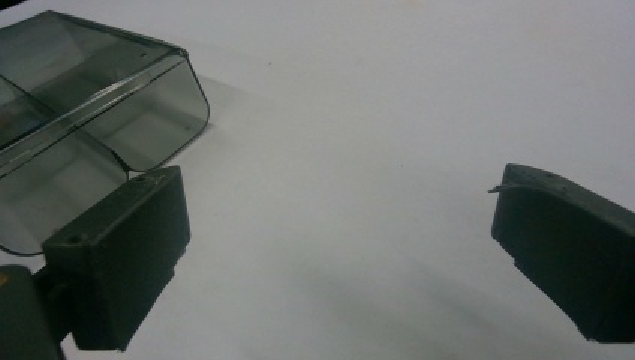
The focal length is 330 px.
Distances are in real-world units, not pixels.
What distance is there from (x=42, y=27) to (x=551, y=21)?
0.381m

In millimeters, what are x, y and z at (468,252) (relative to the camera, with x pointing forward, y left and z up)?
(128, -60, -28)

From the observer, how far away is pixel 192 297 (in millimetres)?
132

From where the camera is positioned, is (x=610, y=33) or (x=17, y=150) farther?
(x=610, y=33)

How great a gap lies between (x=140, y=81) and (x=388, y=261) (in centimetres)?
14.5

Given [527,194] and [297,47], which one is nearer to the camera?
[527,194]

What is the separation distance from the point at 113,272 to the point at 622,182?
0.187 m

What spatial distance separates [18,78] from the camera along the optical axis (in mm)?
248

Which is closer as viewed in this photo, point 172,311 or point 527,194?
point 527,194

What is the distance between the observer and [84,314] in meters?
0.061

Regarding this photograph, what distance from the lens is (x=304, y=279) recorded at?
130mm

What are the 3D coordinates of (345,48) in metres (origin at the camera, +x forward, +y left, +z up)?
(0.244, -0.022, 0.099)

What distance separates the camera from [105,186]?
0.170m

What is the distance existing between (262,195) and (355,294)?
0.220 feet

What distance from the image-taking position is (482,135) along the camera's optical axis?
0.166 m

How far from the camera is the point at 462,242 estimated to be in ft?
0.429

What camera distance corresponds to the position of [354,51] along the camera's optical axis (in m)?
0.240
